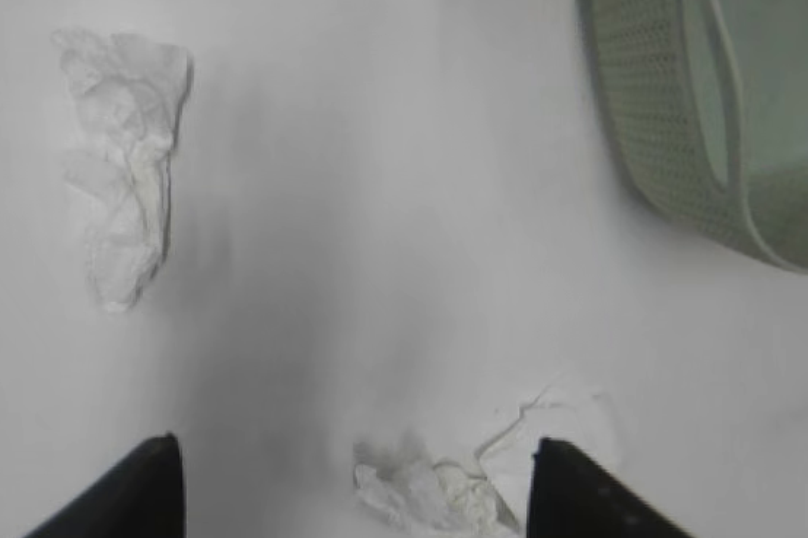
how much left or right till im lined up with the basket seen at (741, 146)
Tell me briefly.

Just about 0.128m right.

find the forward offset of the basket seen at (741, 146) from the fingertips along the tool axis
Tell me briefly.

0.139m in the pointing direction.

